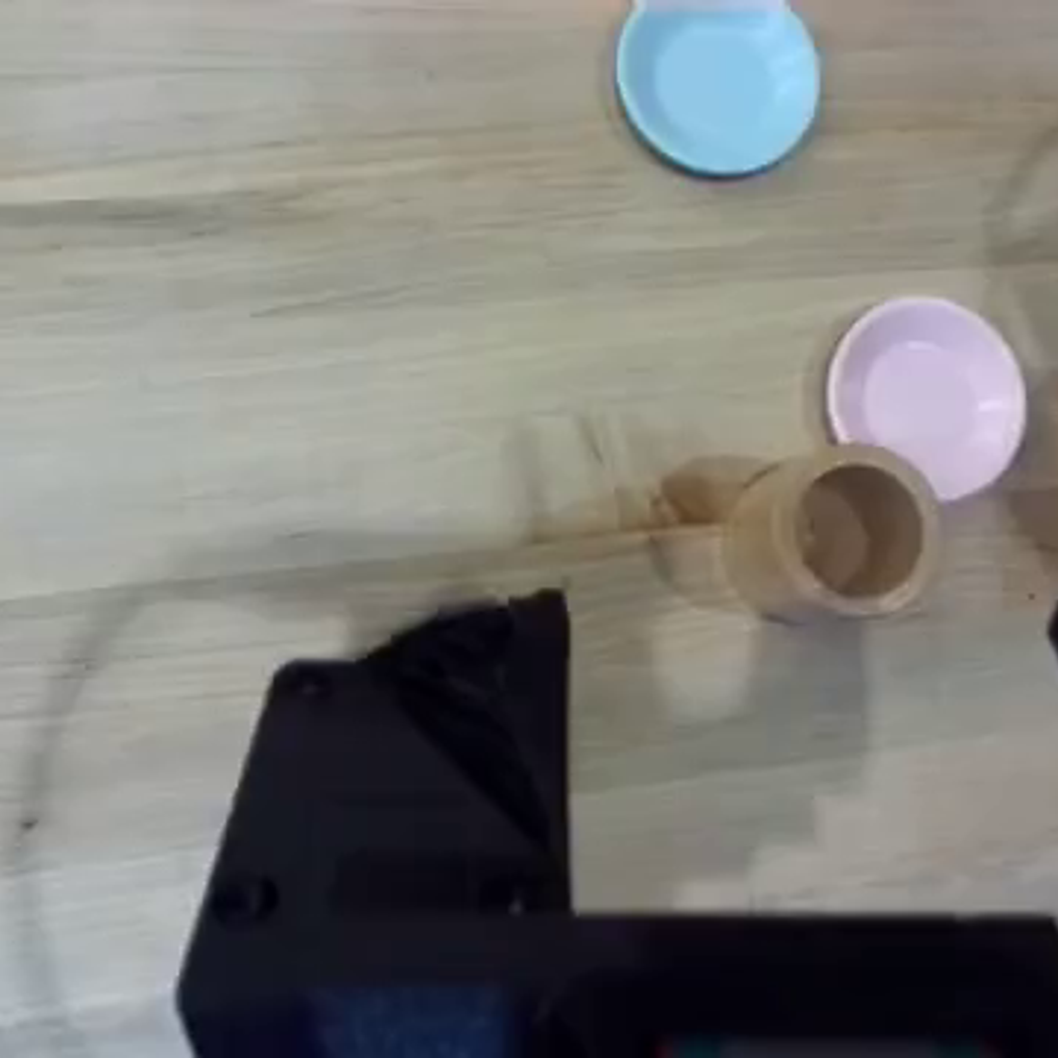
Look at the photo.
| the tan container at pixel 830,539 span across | 72mm. |
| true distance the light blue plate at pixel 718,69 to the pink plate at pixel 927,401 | 151mm. |
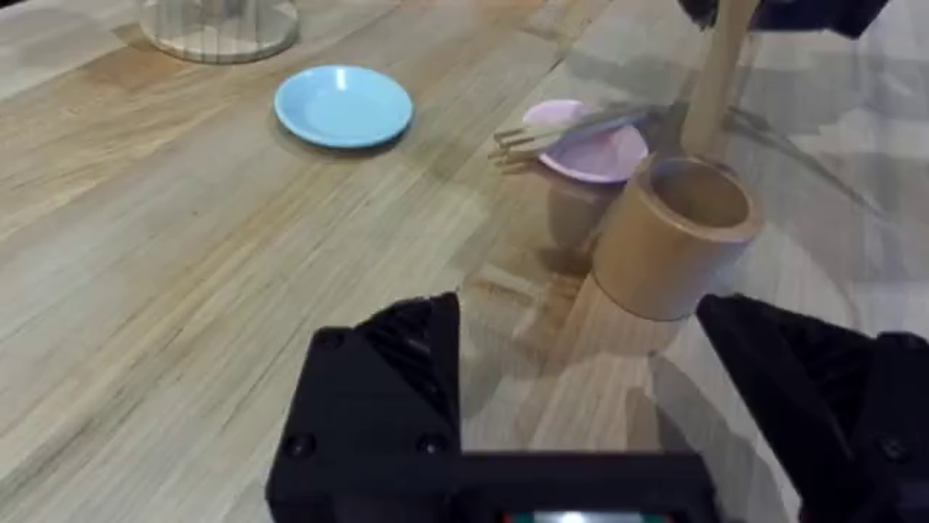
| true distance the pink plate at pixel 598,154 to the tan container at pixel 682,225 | 123mm. |
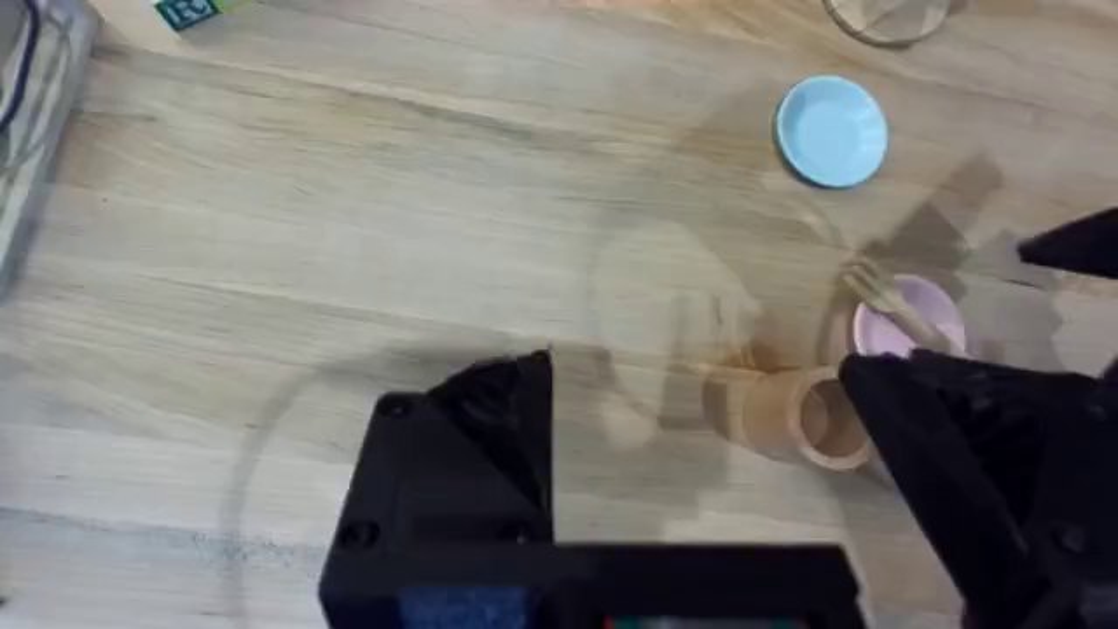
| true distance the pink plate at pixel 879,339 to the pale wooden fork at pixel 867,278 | 42mm. |
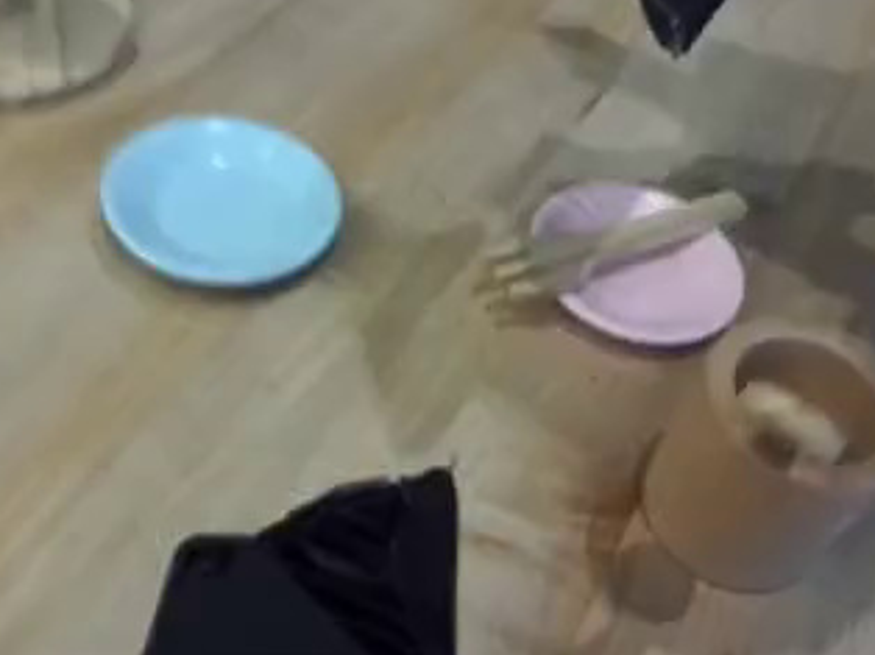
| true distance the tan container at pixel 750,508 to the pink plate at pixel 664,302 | 111mm. |
